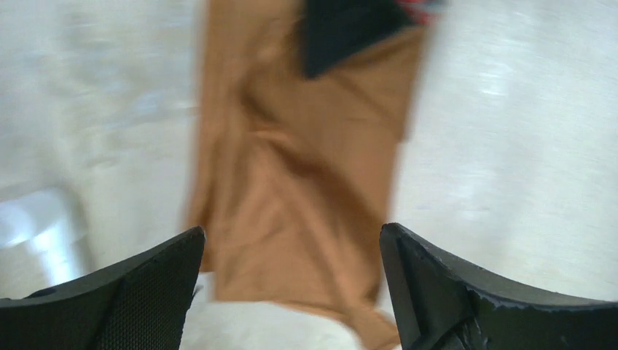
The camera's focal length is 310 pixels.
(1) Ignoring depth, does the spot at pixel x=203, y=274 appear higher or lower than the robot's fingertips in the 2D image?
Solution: Lower.
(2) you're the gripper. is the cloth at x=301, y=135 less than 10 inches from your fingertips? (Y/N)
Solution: Y.
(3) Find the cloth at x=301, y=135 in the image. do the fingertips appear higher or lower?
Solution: Lower.
